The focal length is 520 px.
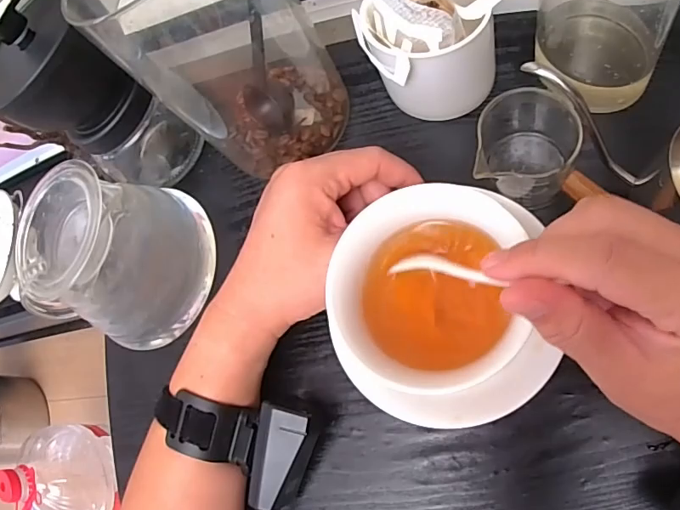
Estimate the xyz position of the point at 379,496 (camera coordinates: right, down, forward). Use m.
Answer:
(0.019, 0.148, 0.298)

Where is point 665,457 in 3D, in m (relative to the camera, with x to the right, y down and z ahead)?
(0.192, 0.122, 0.252)

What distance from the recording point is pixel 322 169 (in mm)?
286

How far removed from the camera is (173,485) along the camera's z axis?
0.276 m

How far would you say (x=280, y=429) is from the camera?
0.285 m

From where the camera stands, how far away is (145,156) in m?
0.419

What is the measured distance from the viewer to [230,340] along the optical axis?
0.956 feet

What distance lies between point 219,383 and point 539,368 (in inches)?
7.16

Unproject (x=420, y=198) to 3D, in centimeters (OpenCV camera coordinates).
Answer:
(3.9, -2.8, 25.3)

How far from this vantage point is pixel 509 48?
35.1 centimetres

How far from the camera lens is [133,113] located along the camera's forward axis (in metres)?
0.328

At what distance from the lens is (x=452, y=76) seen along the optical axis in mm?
307

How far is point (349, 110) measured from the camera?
37.2cm
